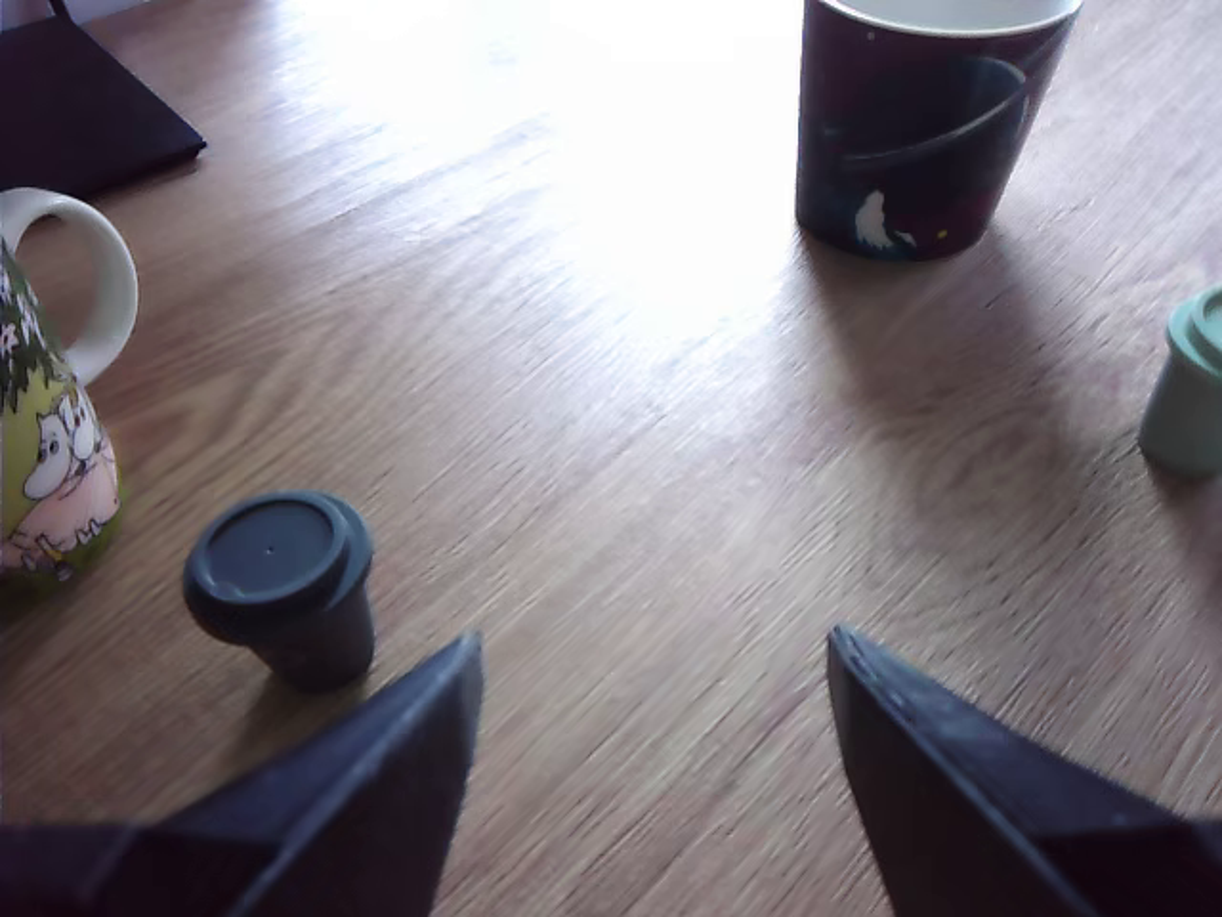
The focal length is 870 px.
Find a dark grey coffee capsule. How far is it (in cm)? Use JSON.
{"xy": [283, 583], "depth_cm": 16.8}
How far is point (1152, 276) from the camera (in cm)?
29.0
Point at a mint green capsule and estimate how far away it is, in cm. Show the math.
Pixel: (1188, 383)
Edge pixels: (1179, 304), (1179, 474)
Size in pixels = 474 - 304 = 170 px
Real size ~ 4.6 cm
Distance = focal length * real size / size in pixels = 870 * 4.6 / 170 = 23.5 cm
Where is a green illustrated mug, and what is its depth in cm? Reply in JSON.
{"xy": [48, 447], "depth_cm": 19.9}
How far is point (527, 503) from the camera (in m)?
0.233
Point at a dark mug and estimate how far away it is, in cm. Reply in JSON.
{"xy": [927, 113], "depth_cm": 25.5}
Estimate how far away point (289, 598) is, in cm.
16.5
